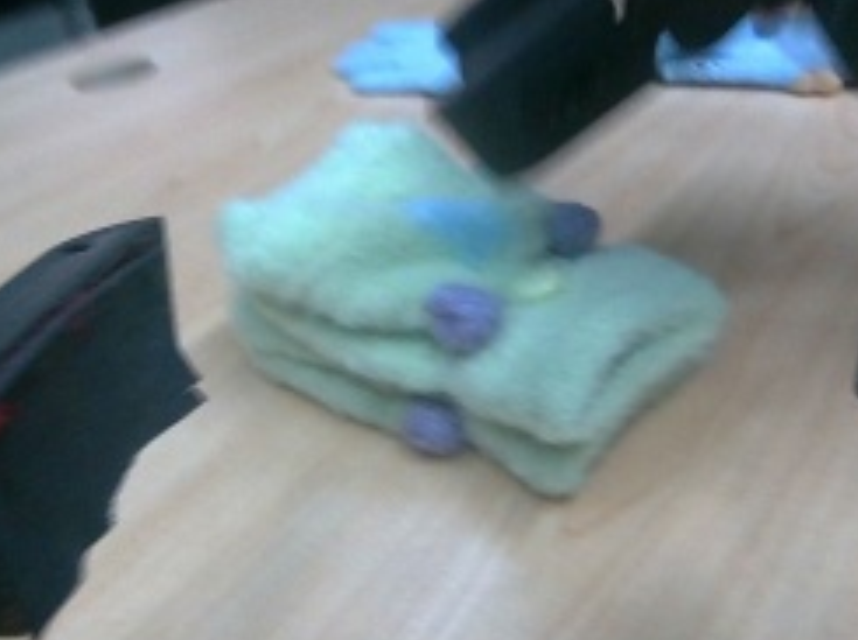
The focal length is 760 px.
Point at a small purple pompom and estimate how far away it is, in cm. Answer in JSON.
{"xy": [467, 309], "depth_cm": 16.4}
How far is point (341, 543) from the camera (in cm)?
16.0
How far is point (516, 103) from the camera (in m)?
0.139
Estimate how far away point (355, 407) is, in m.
0.188
